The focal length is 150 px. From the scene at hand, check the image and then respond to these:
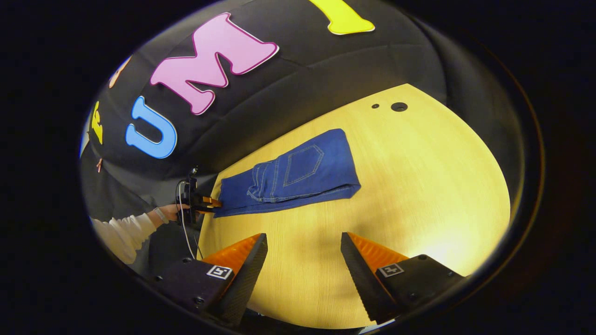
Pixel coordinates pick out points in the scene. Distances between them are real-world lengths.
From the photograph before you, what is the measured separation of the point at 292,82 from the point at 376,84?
294 millimetres

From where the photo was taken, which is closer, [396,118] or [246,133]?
[396,118]

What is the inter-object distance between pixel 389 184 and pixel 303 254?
24.1 centimetres

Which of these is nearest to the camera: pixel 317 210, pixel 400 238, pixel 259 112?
pixel 400 238

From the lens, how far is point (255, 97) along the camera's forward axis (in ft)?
1.32

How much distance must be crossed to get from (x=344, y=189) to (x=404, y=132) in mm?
222

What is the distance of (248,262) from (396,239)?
0.769 ft

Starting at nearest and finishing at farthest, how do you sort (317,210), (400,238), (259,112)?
1. (400,238)
2. (317,210)
3. (259,112)

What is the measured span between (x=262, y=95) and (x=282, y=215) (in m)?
0.41

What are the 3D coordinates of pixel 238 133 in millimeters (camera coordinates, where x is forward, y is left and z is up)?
(525, 233, 166)

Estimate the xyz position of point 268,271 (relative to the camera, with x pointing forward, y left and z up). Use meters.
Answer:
(0.280, 0.073, -0.277)

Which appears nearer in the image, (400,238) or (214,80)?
(400,238)

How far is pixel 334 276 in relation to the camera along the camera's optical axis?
20.6 centimetres

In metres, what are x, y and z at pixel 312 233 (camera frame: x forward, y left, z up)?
(0.289, -0.029, -0.149)

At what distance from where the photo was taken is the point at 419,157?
0.24 metres

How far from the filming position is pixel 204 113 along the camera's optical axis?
41.4 centimetres

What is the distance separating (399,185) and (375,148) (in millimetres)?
121

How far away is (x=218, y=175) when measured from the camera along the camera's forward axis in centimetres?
75.9

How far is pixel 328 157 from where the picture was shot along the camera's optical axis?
0.35 metres

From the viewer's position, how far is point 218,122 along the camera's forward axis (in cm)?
46.3

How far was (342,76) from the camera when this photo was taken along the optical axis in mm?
362

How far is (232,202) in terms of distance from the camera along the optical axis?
51.2 cm

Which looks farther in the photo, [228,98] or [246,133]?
[246,133]
